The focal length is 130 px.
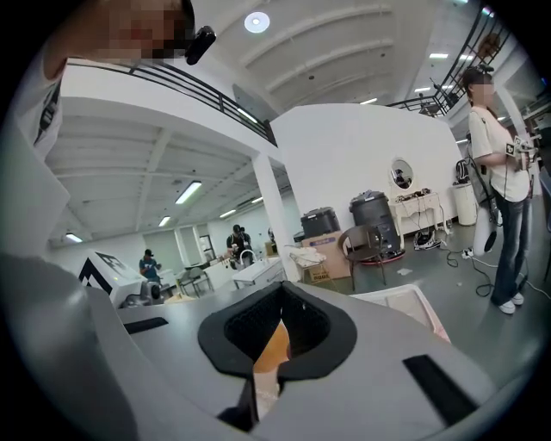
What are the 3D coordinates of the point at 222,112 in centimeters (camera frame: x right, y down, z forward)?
(-87.9, -165.8, 157.7)

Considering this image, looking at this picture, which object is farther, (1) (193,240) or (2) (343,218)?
(1) (193,240)

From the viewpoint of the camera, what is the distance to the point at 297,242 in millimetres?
3689

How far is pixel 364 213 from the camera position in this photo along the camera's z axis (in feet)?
5.378

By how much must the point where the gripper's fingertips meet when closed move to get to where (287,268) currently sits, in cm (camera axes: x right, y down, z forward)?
(13.1, 74.3, 195.8)

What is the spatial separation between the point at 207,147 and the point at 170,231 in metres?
4.668

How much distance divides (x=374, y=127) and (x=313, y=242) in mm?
2555

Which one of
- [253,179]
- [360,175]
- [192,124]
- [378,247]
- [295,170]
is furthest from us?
[253,179]

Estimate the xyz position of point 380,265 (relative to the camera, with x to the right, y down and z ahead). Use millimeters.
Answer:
(1443, 659, 1544)

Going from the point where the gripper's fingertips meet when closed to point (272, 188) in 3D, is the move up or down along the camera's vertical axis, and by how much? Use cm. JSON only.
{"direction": "up", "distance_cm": 57.6}

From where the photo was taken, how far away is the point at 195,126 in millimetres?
1072

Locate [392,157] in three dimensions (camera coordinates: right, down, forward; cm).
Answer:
(212.2, -118.4, 186.0)

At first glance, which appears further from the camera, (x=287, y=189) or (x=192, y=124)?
(x=287, y=189)

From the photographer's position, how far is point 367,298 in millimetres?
394

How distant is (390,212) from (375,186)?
2.682ft

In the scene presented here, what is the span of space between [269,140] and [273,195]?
73.71 inches

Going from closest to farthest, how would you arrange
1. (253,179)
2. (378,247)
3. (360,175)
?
(378,247) → (360,175) → (253,179)

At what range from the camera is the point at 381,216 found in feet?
4.988

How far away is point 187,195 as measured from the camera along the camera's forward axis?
96.27 inches

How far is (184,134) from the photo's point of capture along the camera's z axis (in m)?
1.330

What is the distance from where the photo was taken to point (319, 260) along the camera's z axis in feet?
4.522

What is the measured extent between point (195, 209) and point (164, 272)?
2.856m

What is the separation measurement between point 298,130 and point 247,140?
1447mm

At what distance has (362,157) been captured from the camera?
2120mm

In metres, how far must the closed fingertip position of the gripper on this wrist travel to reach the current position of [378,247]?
1.815

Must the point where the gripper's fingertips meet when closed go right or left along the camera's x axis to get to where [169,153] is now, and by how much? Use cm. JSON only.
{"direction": "left", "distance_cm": 166.4}

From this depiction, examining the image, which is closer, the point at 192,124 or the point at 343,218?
the point at 192,124
